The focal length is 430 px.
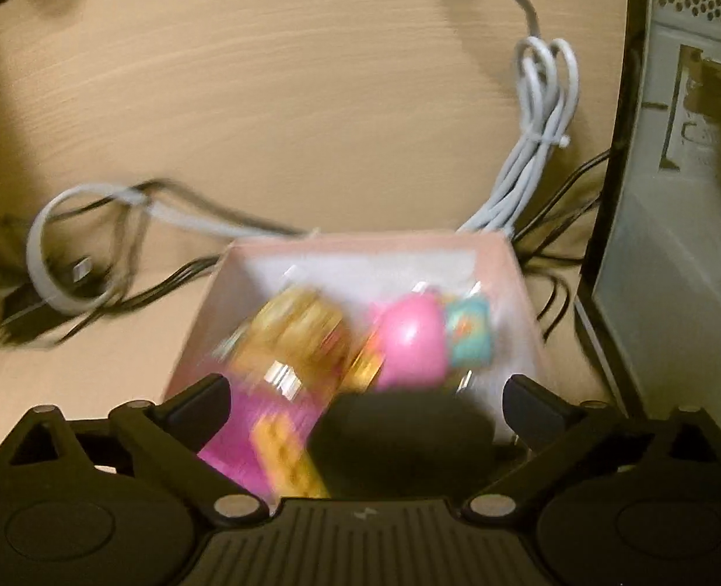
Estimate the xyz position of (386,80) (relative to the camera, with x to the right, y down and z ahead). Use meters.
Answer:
(0.018, -0.146, 0.275)

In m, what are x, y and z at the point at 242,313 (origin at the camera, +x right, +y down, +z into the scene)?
(-0.083, 0.014, 0.300)

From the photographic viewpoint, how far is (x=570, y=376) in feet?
0.89

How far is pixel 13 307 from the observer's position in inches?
12.80

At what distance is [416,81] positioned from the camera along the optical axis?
275 millimetres

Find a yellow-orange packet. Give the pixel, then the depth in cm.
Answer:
(296, 331), 23.6 cm

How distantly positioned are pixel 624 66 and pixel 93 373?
0.43m

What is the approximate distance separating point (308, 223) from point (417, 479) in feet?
0.77

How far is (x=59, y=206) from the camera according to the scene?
336mm

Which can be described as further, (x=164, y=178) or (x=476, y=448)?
(x=164, y=178)

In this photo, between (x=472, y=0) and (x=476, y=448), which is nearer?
(x=476, y=448)

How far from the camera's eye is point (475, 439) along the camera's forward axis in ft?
0.60

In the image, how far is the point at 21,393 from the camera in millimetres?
286

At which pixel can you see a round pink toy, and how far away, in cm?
(412, 343), 22.7 cm

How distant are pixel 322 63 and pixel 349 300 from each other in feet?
0.56

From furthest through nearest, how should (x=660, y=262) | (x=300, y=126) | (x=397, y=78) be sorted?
(x=300, y=126) → (x=397, y=78) → (x=660, y=262)

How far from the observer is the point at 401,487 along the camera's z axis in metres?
0.17

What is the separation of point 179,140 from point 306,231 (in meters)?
0.13

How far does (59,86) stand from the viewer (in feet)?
0.89
